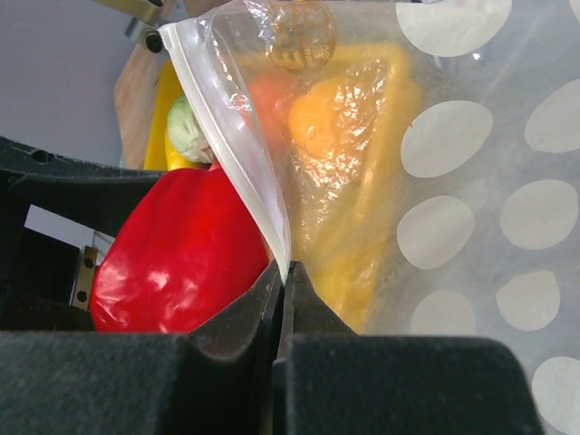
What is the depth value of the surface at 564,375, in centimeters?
24.0 cm.
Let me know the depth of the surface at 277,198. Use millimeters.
133 mm.
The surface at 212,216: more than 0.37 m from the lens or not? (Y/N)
N.
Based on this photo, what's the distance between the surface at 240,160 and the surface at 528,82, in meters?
0.240 m.
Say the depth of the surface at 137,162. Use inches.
26.6 in.
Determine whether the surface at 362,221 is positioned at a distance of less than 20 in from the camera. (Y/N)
Y.
